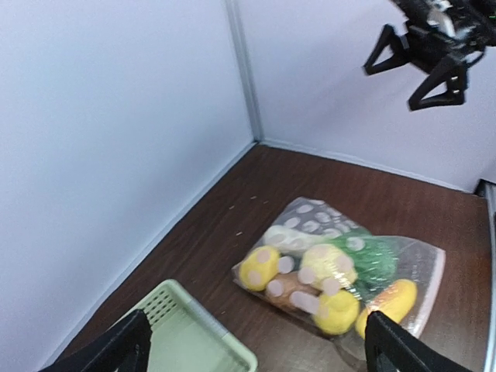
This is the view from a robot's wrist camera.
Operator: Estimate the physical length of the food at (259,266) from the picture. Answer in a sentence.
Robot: The length of the food at (259,266) is about 82 millimeters.
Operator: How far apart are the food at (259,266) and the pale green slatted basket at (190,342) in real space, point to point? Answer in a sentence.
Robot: The distance of the food at (259,266) from the pale green slatted basket at (190,342) is about 182 millimeters.
